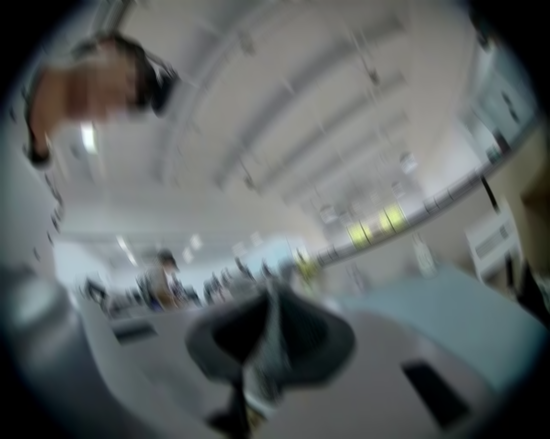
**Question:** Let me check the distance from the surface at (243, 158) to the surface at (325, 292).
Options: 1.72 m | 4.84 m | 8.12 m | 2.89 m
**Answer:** 2.89 m

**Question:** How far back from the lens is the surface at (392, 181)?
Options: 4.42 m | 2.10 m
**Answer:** 4.42 m

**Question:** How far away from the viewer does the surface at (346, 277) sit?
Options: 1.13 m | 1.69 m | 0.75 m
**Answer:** 0.75 m

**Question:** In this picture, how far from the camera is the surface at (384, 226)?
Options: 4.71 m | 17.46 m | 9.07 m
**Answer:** 4.71 m

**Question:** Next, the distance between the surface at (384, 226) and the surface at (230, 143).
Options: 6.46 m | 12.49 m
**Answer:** 6.46 m

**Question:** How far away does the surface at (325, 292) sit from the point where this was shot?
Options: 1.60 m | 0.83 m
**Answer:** 0.83 m

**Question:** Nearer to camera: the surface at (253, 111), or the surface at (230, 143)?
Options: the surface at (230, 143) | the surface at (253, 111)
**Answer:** the surface at (253, 111)

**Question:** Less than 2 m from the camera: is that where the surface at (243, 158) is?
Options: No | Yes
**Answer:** No

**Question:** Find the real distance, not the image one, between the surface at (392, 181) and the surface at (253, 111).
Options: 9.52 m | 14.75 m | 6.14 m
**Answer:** 6.14 m

